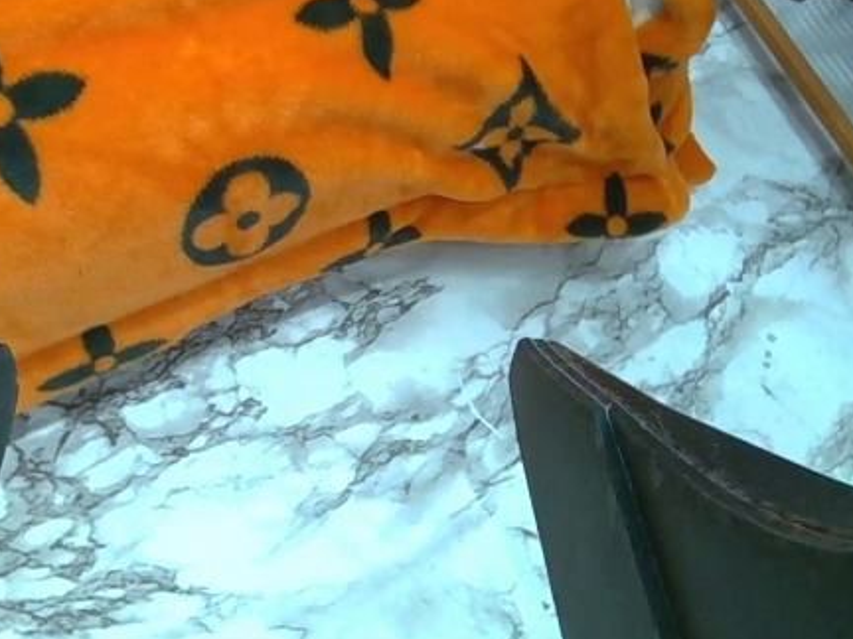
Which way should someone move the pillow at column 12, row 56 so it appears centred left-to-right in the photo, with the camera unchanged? right
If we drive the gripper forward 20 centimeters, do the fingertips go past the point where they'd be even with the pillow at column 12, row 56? yes
